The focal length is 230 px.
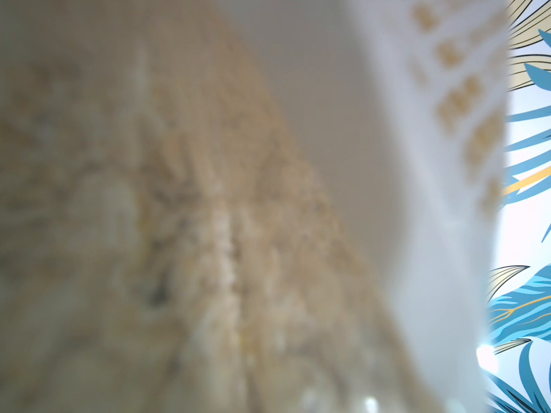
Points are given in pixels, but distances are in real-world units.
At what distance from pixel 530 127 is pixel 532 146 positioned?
0.106 ft

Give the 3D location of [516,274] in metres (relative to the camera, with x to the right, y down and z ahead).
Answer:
(0.508, 0.134, 0.487)

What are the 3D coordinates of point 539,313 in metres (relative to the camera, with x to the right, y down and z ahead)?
(0.560, 0.212, 0.490)

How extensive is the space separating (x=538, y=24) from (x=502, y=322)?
1.796 feet

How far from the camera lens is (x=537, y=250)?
0.464 meters

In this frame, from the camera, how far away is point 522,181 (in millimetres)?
445

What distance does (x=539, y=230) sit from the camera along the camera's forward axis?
455 millimetres

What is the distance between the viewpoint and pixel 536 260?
0.469 meters

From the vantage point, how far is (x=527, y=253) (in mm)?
471

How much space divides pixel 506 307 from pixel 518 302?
0.023m

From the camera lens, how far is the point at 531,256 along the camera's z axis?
0.470m

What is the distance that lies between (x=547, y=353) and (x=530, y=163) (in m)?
0.394

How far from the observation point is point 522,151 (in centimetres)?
43.4

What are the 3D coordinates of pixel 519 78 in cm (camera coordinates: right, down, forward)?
(44.0, -21.4, 41.2)

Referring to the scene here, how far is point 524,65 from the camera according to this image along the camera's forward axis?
40.6 cm

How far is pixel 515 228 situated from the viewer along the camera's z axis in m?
0.468
